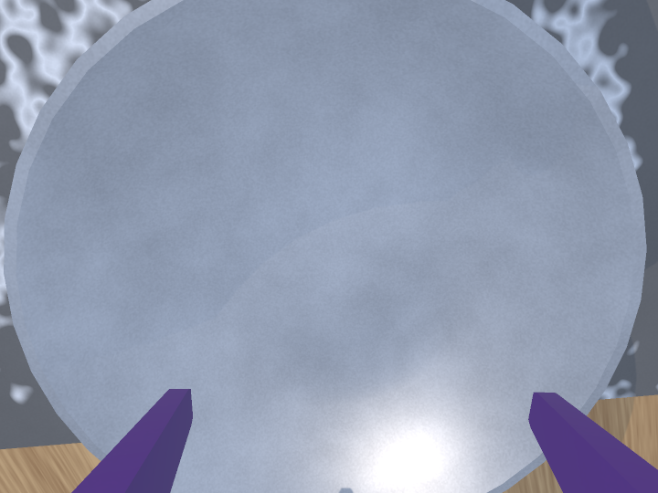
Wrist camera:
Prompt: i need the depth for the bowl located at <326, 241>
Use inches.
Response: The depth is 6.1 inches.

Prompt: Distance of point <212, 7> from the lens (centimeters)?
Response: The depth is 10.2 centimeters.

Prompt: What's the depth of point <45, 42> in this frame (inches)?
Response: About 5.4 inches from the camera.

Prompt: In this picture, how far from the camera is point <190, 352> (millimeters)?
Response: Approximately 158 millimeters.

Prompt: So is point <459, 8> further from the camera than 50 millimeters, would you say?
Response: Yes

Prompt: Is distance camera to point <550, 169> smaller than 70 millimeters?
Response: No

